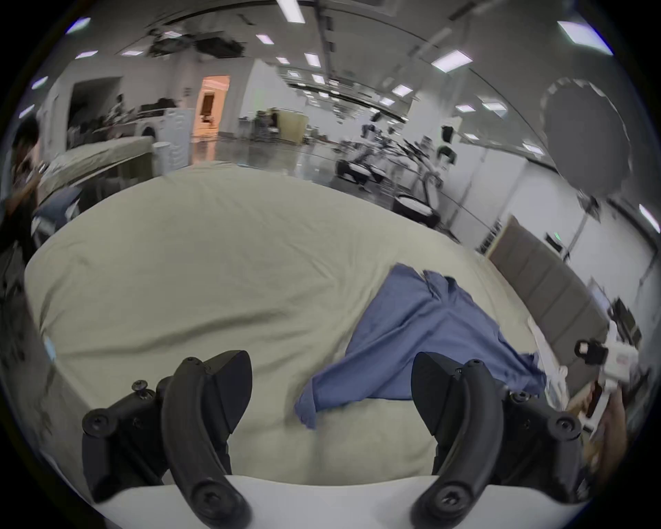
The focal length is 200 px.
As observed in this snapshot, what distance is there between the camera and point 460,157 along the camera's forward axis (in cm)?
310.3

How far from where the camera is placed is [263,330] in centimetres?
27.2

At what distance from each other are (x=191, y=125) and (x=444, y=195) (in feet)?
15.283

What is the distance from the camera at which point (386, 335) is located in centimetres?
33.0

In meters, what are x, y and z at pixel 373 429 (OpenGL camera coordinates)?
(0.057, -0.222, -0.199)

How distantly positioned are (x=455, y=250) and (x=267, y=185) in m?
1.120

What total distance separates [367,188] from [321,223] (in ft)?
12.563

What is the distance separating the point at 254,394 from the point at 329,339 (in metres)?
0.144

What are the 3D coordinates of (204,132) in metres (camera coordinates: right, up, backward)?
(-4.758, 5.004, -5.211)

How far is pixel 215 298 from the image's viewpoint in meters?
0.283

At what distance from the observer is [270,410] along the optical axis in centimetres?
18.7

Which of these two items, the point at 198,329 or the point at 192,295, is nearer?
the point at 198,329

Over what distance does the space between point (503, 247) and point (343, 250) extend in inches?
49.20

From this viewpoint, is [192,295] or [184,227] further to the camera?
[184,227]

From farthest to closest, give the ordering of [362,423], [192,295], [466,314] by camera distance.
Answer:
[466,314], [192,295], [362,423]

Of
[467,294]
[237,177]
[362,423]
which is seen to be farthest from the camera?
[237,177]

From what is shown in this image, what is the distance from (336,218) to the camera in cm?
73.5

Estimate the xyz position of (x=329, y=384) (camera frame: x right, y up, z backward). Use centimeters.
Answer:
(-0.1, -16.6, -23.9)

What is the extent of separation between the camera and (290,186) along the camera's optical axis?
89.8 centimetres

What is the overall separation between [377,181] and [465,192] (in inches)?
90.21

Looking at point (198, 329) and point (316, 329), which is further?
point (316, 329)

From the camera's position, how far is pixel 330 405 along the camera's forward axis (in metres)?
0.215

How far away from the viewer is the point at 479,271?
0.902 m
